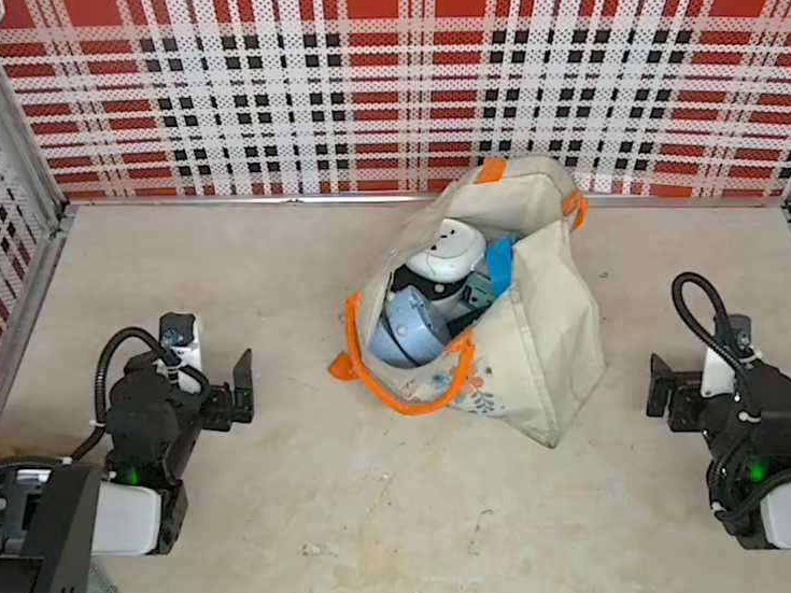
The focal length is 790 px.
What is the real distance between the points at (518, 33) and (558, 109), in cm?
15.0
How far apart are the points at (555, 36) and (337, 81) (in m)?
0.307
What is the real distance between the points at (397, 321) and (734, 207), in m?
0.678
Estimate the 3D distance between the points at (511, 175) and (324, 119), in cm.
32.9
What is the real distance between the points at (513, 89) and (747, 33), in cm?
31.5
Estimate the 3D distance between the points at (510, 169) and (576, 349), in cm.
23.8
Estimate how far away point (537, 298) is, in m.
0.918
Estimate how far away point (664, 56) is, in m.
1.089
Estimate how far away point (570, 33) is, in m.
1.062
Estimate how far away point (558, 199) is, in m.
0.985
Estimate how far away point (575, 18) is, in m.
1.041
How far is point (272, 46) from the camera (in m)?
1.071
